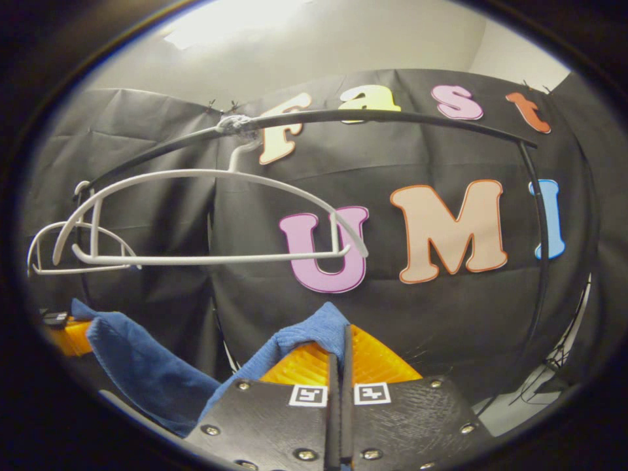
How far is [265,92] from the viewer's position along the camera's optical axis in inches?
31.95

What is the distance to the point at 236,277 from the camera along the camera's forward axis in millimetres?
718

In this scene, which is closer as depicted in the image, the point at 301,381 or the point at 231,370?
the point at 301,381

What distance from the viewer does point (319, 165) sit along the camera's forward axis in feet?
2.137

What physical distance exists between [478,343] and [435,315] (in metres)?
0.210

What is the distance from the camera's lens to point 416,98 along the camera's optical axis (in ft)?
1.813

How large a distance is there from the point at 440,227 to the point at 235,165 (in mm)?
516

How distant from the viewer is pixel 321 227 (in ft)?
2.094

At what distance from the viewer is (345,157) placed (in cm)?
61.7

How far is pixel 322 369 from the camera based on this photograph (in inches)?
3.29

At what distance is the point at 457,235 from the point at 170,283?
3.104ft

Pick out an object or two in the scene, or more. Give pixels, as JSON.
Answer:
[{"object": "blue cloth", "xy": [142, 373]}, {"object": "bare hanger", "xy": [207, 216]}]

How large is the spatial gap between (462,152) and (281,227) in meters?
0.656

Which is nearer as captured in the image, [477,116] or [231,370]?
[477,116]

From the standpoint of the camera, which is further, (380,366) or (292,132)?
(292,132)

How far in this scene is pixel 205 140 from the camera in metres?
0.211

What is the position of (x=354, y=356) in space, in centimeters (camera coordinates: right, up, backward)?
(1.9, -7.4, -9.2)

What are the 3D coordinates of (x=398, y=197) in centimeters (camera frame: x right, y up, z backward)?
(22.7, 11.9, -52.7)
